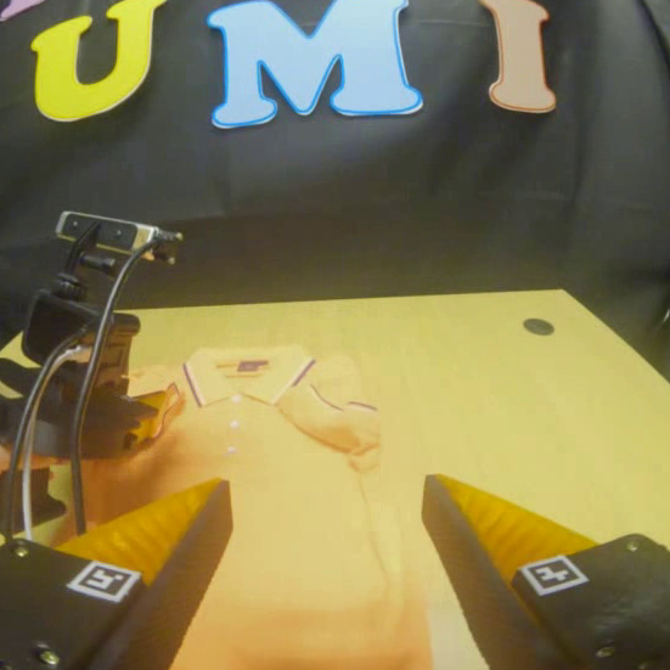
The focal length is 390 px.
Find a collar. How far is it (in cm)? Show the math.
Pixel: (276, 364)
Edge pixels: (186, 378), (304, 374)
Size in the image = √((304 − 186)² + (378 − 374)²) = 118 px
Physical size ≈ 15.3 cm
Depth = focal length × physical size ÷ size in the image = 390 × 15.3 ÷ 118 = 50.6 cm
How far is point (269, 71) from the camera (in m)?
0.516
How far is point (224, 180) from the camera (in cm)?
60.5
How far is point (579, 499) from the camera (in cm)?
26.7
